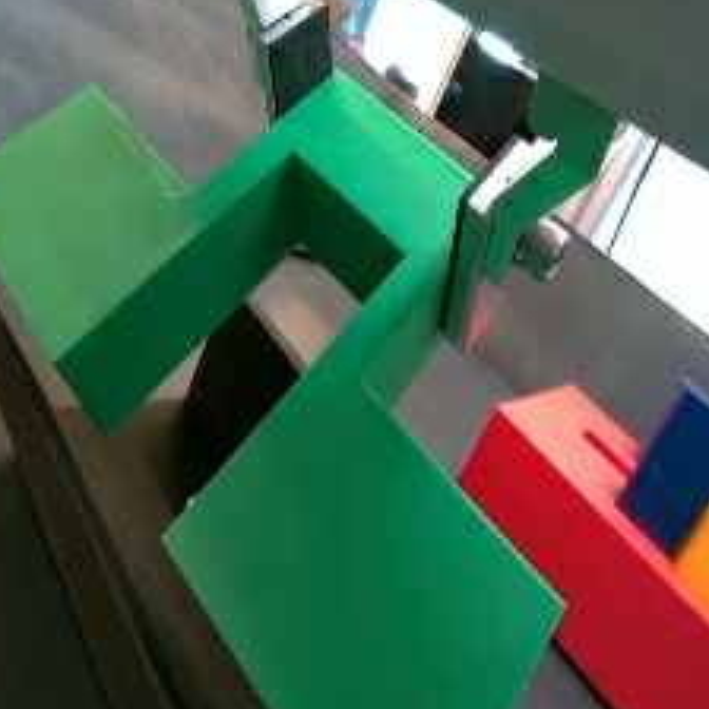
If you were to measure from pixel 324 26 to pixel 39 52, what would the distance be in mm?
208

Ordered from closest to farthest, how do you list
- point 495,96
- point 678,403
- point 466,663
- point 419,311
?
point 466,663 < point 419,311 < point 678,403 < point 495,96

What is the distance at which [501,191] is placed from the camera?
0.345ft

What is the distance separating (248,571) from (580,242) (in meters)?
0.520

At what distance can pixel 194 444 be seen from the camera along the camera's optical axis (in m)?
0.180

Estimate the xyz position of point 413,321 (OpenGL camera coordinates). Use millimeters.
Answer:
(14, 6, -119)

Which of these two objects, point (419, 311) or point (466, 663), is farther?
point (419, 311)

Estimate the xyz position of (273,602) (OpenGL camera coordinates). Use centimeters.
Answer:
(-1.5, -3.4, -9.0)

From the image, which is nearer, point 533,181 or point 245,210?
point 533,181

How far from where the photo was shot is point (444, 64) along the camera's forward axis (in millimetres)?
2327

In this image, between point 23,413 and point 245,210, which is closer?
point 23,413

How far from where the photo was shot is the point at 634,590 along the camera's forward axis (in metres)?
0.218

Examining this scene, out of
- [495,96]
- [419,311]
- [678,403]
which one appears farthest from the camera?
[495,96]

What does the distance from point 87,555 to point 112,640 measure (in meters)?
0.014

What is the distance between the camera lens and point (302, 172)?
0.462 feet

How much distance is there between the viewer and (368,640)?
0.090 metres

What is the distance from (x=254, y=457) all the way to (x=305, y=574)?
21 mm

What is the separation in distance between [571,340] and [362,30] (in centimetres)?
233.2

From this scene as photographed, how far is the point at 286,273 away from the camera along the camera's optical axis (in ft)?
1.282

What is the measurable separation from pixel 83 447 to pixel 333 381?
8.9cm

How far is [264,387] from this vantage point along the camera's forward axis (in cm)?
17.1

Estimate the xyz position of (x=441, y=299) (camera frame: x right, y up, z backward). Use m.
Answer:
(0.022, 0.011, -0.128)

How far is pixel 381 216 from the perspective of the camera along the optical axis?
12.9 centimetres
